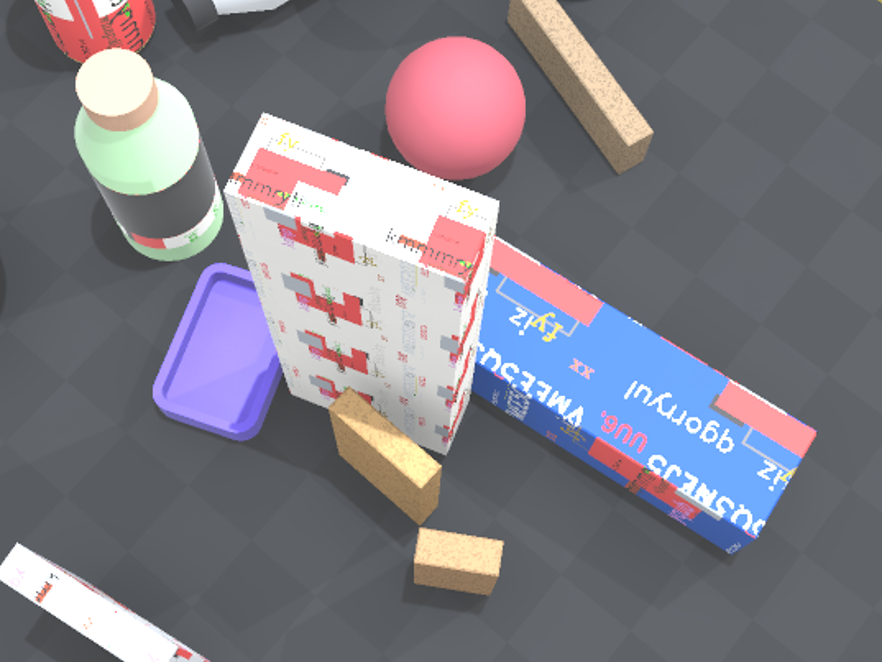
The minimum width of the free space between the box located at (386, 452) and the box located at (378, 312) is 0.7 cm.
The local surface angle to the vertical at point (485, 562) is 89°.
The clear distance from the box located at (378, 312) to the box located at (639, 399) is 0.5 cm.
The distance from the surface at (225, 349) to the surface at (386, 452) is 12.9 cm.
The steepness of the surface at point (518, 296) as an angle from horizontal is 0°.
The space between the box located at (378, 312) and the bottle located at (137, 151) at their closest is 7.2 cm.
